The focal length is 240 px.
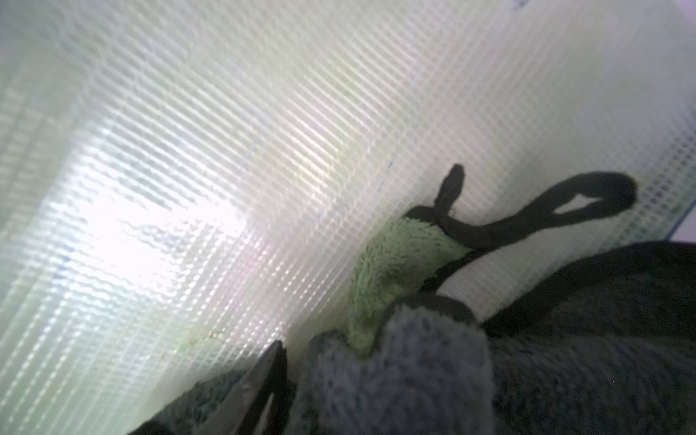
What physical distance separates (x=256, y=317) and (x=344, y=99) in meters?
0.088

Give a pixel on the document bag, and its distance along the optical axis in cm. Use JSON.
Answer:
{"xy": [143, 233], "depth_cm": 9.4}

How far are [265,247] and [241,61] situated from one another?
0.066 m

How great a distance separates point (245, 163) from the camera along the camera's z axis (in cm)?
9.3

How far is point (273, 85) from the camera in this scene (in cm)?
9.2

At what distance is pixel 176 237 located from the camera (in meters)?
0.095

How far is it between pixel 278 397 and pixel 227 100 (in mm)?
101

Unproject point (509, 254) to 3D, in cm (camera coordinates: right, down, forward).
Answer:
(7.2, 1.6, 10.8)

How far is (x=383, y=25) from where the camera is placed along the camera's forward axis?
0.092 m

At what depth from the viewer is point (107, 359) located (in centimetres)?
9.7

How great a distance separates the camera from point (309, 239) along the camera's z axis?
98mm

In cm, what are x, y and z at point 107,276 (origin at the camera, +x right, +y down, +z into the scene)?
(-9.3, 2.2, 9.4)

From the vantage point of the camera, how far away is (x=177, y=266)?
0.095 meters

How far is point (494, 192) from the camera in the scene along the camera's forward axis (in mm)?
100

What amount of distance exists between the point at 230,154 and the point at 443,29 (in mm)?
93
